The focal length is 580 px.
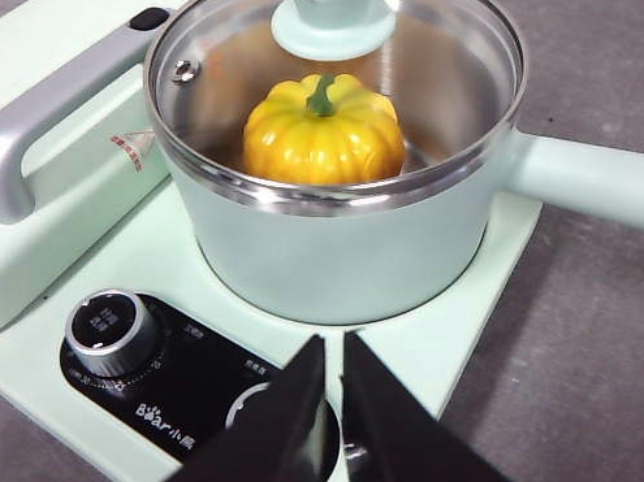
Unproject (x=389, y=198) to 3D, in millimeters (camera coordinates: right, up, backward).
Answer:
(23, 15, -202)

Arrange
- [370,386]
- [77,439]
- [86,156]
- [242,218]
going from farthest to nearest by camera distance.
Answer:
1. [86,156]
2. [77,439]
3. [242,218]
4. [370,386]

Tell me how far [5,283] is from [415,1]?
0.228m

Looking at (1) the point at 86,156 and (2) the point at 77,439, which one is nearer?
(2) the point at 77,439

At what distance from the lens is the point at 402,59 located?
0.290 meters

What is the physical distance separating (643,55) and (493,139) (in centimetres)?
33.3

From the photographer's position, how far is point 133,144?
11.90 inches

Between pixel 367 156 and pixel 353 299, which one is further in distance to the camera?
pixel 367 156

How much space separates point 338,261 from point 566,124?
0.888ft

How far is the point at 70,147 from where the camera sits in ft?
0.974

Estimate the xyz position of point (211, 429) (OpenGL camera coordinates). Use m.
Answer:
(-0.044, -0.076, -0.241)

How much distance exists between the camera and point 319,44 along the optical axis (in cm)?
21.9

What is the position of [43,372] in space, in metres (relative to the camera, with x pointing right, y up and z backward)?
(-0.121, -0.057, -0.263)

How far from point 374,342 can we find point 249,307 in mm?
61

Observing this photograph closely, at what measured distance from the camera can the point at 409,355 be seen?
257mm

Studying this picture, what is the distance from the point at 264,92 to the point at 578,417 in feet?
0.745

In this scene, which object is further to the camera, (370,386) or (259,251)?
(259,251)

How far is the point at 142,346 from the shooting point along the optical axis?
0.833 ft

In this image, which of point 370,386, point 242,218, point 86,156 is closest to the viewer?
point 370,386

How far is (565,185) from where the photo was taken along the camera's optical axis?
9.35 inches

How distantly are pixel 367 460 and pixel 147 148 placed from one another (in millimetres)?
249

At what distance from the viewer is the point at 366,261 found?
9.00 inches

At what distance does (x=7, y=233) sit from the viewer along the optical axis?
0.268 metres
